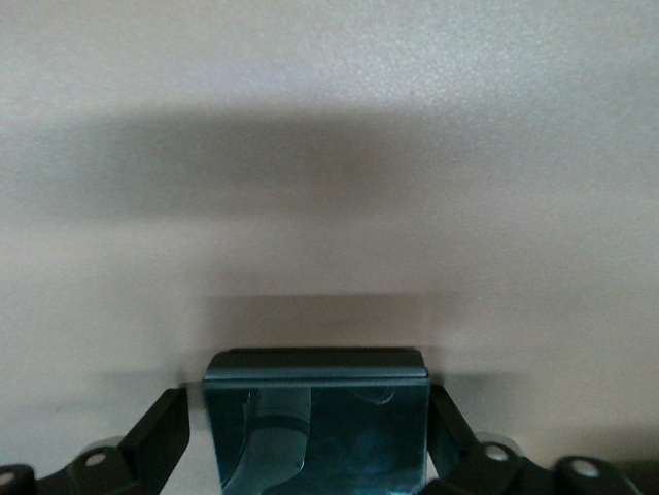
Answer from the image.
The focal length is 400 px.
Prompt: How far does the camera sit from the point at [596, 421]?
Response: 13.7 cm

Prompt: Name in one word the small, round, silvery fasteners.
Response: Screws

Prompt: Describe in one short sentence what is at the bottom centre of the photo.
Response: It is a dark, glossy, box-shaped object with a reflective face.

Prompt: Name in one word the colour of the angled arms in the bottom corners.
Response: Black

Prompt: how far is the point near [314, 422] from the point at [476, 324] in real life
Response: 6.0 cm

